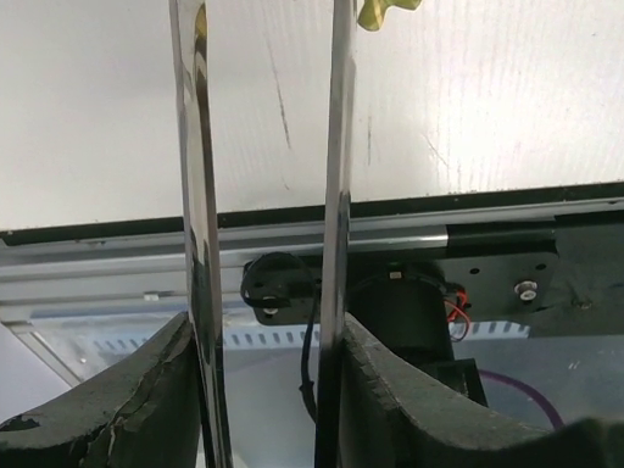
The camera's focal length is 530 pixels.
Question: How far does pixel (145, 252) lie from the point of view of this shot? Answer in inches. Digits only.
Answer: 13.4

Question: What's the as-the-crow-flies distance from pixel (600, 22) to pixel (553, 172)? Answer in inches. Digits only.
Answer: 3.3

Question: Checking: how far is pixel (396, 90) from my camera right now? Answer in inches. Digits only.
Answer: 9.8

